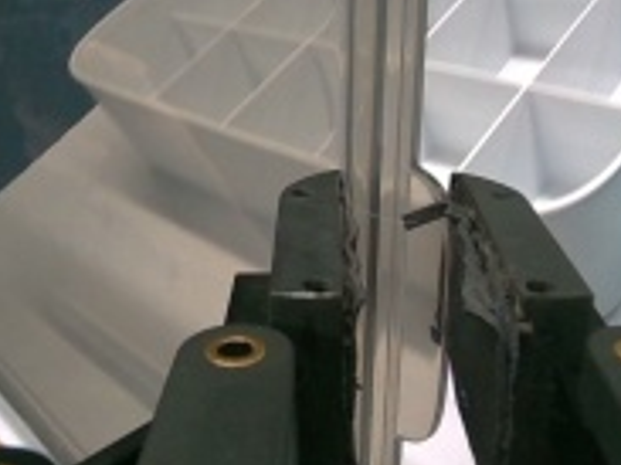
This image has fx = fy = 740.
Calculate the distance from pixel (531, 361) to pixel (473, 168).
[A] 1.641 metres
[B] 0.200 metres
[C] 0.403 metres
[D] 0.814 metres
B
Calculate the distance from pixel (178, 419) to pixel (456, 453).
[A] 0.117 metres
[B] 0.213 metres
B
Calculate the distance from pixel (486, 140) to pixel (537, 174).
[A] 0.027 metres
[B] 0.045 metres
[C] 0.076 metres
B
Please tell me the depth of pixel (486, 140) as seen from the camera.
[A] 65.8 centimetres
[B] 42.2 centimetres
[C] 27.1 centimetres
C
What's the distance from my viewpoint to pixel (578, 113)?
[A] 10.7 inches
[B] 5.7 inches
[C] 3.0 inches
A
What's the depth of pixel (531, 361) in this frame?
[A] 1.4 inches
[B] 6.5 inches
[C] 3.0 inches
C
